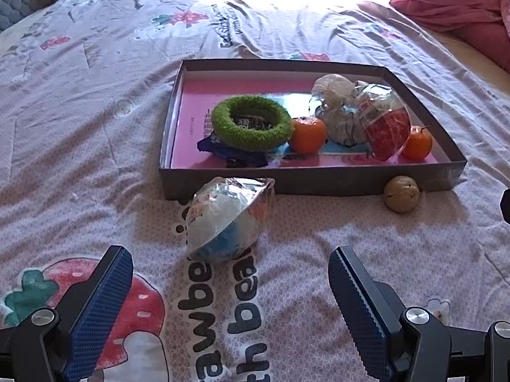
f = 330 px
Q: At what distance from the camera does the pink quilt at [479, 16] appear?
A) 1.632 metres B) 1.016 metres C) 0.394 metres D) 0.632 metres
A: D)
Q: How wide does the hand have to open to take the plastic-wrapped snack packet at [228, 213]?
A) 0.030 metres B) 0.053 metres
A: B)
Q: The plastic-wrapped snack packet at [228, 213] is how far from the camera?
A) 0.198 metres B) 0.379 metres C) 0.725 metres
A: A)
